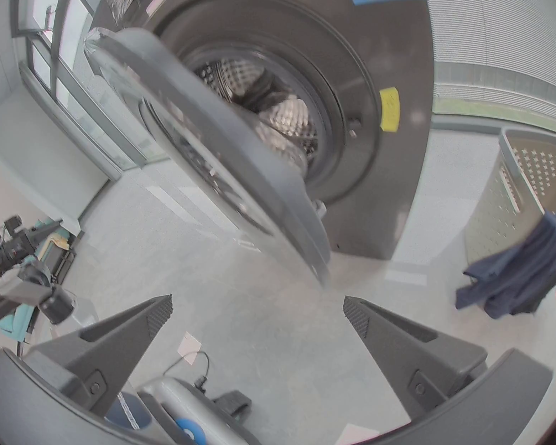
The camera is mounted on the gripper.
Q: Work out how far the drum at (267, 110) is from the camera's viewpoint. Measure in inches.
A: 21.7 inches
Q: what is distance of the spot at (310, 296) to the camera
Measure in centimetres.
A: 56.1 centimetres
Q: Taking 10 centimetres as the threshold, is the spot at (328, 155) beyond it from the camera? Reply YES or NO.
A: YES
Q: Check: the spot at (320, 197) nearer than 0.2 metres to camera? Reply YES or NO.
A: NO
